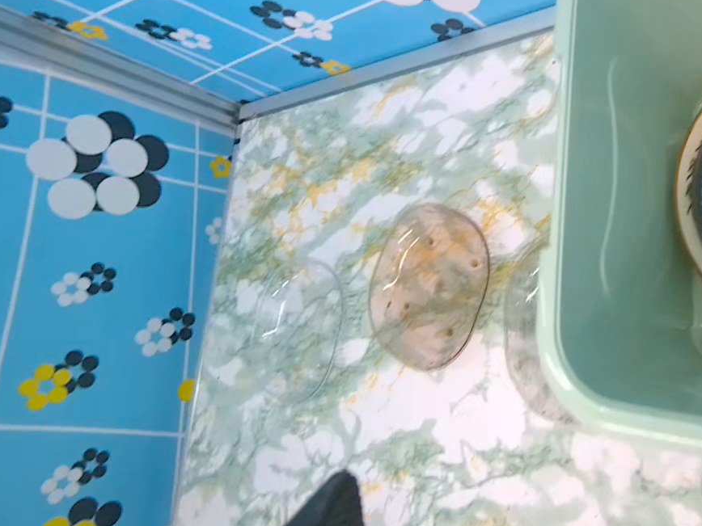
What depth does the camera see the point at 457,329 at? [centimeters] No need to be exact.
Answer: 51 cm.
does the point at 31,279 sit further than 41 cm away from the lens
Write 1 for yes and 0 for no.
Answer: 1
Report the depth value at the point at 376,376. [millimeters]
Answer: 575 mm.
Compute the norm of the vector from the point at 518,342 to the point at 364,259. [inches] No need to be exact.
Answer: 8 in.
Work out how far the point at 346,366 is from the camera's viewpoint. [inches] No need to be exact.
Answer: 24 in.
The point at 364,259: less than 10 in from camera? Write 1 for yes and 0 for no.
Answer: 0
